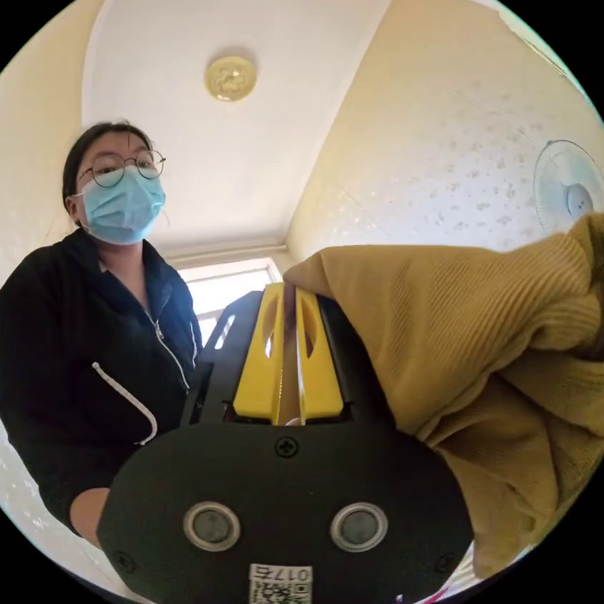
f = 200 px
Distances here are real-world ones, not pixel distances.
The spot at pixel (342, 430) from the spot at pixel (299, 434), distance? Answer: 12 millimetres
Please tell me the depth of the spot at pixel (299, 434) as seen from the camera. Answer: 50 millimetres
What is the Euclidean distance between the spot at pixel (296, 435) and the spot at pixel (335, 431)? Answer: 11 millimetres
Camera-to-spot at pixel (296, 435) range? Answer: 49 millimetres
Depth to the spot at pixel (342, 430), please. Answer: 51 millimetres
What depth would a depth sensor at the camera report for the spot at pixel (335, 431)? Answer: 50 millimetres
